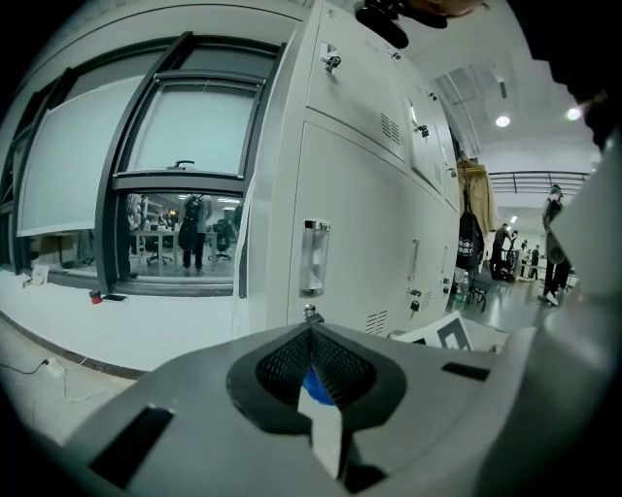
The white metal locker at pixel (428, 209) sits 34.8 centimeters from the camera.
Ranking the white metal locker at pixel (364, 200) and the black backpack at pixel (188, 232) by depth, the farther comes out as the black backpack.
